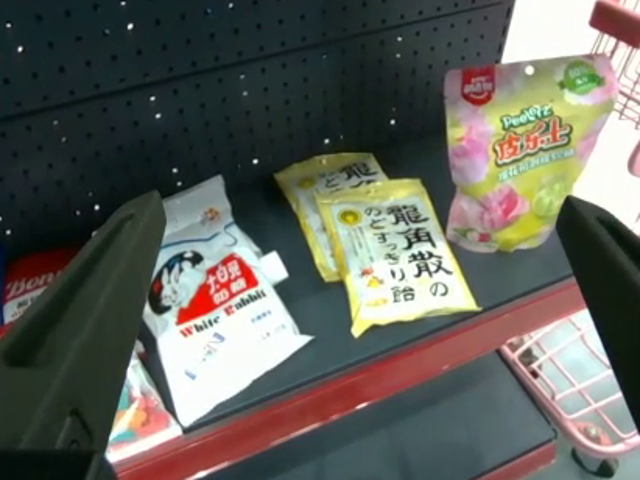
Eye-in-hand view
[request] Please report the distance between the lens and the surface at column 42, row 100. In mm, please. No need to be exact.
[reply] 497 millimeters
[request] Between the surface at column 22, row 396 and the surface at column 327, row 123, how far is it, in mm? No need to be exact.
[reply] 598 millimeters
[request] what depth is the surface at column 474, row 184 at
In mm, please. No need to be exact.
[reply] 512 millimeters
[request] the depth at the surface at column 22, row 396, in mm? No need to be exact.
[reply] 73 millimeters
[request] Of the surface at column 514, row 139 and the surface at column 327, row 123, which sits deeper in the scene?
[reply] The surface at column 327, row 123
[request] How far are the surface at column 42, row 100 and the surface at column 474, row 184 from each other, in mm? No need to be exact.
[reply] 434 millimeters
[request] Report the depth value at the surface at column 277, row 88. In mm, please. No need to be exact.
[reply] 586 millimeters
